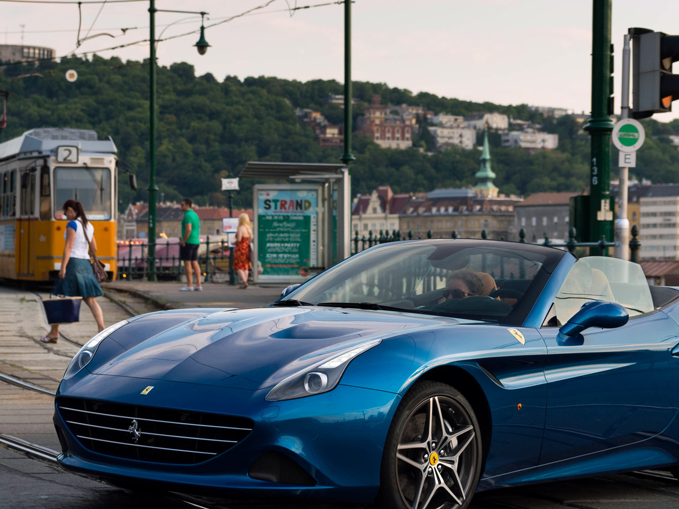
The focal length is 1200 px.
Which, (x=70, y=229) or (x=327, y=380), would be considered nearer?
(x=327, y=380)

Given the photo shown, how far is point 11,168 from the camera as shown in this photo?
86.0 feet

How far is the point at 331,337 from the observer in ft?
15.7

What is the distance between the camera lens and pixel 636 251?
47.1ft

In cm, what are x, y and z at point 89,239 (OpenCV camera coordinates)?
(-287, -17, 1370)

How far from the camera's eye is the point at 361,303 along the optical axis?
5.65 meters

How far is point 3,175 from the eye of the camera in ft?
88.1

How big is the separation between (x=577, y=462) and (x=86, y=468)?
2.16 m

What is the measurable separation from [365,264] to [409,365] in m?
1.52

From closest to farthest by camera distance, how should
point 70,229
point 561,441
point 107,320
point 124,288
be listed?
point 561,441 → point 70,229 → point 107,320 → point 124,288

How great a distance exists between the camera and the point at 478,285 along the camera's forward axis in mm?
5607

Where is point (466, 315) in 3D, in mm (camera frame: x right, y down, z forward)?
(566, 274, 5330)

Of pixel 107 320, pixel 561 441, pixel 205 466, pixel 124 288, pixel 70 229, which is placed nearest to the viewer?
pixel 205 466

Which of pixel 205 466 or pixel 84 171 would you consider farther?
pixel 84 171

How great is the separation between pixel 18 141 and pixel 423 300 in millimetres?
21729

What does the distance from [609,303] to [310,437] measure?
1669mm

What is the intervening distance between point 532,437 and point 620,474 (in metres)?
1.63

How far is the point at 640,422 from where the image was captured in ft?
18.4

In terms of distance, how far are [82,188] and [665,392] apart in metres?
20.9

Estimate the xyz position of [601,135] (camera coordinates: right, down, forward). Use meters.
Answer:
(2.48, -1.12, 11.31)

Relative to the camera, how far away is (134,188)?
77.3 ft

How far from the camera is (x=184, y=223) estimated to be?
2329cm

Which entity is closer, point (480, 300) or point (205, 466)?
point (205, 466)
